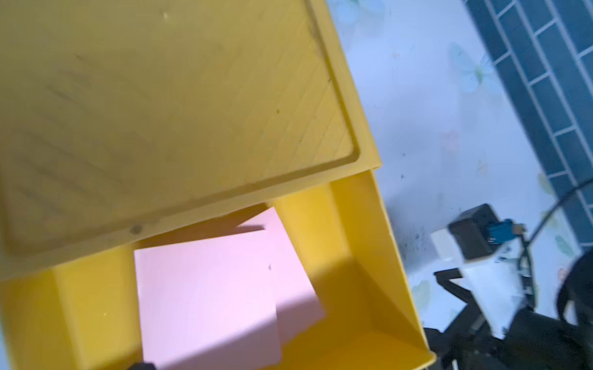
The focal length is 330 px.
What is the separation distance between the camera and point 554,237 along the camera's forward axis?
51.9cm

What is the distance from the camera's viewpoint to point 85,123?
0.480 ft

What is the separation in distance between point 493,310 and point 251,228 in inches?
8.03

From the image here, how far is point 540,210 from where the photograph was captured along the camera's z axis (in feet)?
1.707

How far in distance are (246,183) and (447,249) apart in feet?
0.622

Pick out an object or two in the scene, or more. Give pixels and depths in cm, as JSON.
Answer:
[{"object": "yellow cabinet", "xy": [138, 33], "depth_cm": 16.1}, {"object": "top drawer", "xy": [381, 260], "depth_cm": 20.3}]

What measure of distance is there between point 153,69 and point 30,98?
50 mm

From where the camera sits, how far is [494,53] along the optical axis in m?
0.583

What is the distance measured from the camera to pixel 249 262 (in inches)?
8.02

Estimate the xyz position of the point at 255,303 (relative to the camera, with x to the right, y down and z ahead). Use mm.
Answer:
(-24, 67, 202)

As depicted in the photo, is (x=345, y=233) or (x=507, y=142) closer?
(x=345, y=233)

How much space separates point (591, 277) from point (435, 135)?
0.323m

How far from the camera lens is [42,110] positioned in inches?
5.61

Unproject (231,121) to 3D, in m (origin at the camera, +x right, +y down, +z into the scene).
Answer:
(-0.032, -0.030, 0.164)

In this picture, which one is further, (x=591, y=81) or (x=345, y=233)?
(x=591, y=81)

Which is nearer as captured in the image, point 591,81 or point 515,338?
point 515,338

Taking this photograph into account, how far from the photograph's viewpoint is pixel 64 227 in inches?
5.34

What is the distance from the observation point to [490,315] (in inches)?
10.11
